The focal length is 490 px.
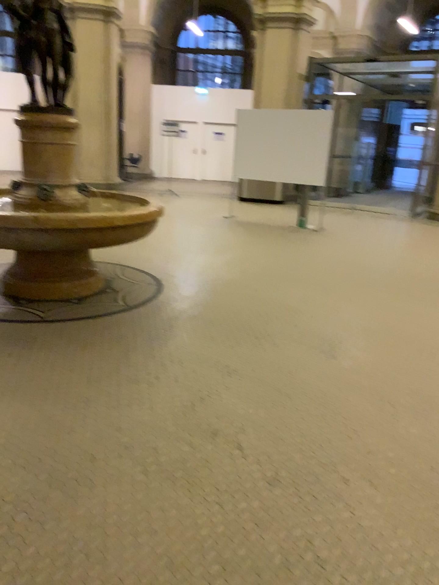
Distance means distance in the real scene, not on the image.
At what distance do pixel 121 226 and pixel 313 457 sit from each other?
2.33 metres

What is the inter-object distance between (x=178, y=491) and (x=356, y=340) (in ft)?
6.91

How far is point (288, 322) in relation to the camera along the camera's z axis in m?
3.93

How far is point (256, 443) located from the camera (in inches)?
90.8

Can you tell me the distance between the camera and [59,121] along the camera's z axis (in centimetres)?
400

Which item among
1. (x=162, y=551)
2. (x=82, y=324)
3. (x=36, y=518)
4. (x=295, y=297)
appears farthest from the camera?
(x=295, y=297)

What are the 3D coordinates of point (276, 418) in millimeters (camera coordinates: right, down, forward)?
(302, 688, 2531)

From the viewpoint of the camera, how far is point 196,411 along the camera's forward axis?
2.55 meters

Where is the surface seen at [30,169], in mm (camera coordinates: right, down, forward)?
(-1545, -958, 3980)

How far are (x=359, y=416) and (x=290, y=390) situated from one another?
41 centimetres

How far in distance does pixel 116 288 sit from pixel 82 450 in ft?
7.96

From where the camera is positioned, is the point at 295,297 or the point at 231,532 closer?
the point at 231,532

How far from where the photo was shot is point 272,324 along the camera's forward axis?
386 centimetres

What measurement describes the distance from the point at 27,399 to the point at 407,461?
1.92 m

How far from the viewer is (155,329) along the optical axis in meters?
3.65

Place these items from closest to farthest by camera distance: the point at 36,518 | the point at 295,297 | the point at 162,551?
the point at 162,551
the point at 36,518
the point at 295,297

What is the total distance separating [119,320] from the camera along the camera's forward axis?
3.80m

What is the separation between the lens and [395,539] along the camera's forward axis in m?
1.79

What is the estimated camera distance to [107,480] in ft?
6.56

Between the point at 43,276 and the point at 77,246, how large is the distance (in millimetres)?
618

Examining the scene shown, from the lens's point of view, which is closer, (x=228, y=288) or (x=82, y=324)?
(x=82, y=324)

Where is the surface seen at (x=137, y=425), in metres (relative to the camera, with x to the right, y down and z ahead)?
(-0.40, 0.68, 2.39)

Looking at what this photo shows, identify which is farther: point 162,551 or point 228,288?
point 228,288
